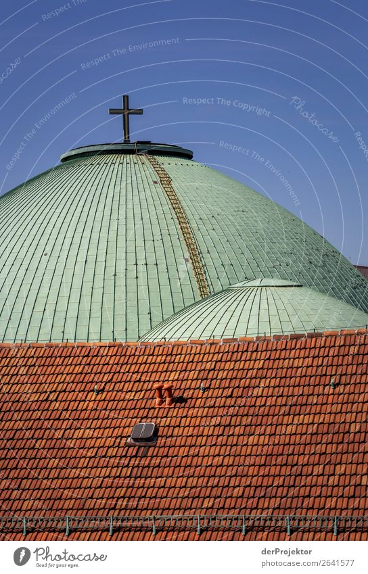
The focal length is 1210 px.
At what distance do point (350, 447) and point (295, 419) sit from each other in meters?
1.60

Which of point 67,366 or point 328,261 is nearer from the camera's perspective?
point 67,366

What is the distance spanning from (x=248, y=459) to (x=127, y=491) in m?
2.96

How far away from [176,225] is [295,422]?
75.3 feet

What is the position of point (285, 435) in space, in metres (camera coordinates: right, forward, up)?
(2.42, 28.70, -3.54)

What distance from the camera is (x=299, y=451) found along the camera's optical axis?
92.8 feet

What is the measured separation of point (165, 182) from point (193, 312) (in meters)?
12.9

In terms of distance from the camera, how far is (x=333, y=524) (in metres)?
26.5

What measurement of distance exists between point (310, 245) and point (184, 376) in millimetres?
25388

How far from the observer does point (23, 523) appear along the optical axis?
28094 millimetres

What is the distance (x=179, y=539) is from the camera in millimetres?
26938

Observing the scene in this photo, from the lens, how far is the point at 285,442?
93.8ft

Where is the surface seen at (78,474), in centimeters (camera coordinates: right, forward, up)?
(-256, 2912, -453)

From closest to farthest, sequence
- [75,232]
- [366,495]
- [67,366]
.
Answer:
[366,495] → [67,366] → [75,232]

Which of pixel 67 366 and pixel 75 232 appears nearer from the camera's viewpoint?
pixel 67 366

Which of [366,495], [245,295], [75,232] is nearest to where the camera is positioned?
[366,495]

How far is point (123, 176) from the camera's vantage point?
54500 millimetres

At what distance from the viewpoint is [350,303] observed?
51.7 metres

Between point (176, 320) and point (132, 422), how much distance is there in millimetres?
12701

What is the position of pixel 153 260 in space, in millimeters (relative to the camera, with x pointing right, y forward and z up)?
(-1248, 48875, 1070)

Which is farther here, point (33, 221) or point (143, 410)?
point (33, 221)

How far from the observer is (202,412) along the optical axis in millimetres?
29797

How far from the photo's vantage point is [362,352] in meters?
29.9
